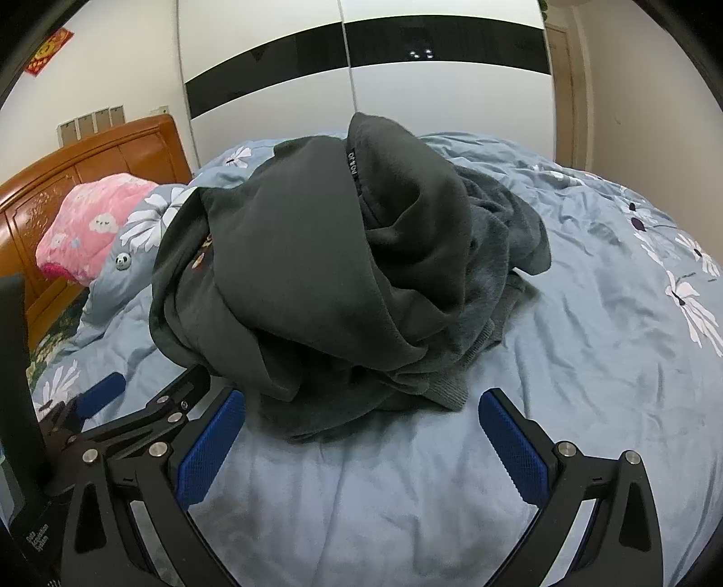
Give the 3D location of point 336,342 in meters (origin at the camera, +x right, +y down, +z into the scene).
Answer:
(-0.011, 0.014, 0.126)

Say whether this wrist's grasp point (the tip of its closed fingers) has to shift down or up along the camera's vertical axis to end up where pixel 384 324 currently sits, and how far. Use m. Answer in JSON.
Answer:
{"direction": "up", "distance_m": 0.030}

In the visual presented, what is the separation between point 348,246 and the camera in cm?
12.8

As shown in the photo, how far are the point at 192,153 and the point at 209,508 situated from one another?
6.073ft

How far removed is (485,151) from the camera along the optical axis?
23.12 inches

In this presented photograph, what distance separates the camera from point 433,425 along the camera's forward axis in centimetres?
17.9

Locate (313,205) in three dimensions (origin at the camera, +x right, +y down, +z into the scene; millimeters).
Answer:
(-26, -59, 146)

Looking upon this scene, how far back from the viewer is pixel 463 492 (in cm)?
13.5

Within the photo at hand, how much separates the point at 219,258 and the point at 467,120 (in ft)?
4.499

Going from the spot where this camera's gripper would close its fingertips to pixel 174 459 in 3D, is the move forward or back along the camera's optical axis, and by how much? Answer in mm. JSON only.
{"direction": "back", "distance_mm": 71}

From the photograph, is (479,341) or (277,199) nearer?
(277,199)

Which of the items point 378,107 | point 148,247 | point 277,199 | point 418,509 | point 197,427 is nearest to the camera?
point 197,427

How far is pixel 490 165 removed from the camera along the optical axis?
54.2 cm

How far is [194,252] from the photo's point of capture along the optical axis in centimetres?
20.0

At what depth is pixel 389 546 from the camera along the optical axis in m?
0.119

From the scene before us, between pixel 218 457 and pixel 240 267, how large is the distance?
10.1 cm

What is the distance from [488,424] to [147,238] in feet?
1.751

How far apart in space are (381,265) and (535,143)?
1.457 metres

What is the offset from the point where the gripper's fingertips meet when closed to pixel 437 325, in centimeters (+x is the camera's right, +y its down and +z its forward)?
(3.9, -2.9, 1.0)

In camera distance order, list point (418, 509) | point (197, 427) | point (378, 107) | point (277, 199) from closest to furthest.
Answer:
point (197, 427) → point (418, 509) → point (277, 199) → point (378, 107)

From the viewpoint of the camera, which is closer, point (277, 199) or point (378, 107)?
point (277, 199)

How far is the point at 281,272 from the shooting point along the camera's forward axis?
0.132 metres

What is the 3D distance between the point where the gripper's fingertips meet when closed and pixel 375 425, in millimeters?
73

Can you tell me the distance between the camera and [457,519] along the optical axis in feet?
0.401

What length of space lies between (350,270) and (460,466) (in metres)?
0.139

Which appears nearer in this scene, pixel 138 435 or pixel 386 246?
pixel 138 435

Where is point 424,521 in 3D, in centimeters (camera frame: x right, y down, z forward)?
(3.8, 12.5, 12.7)
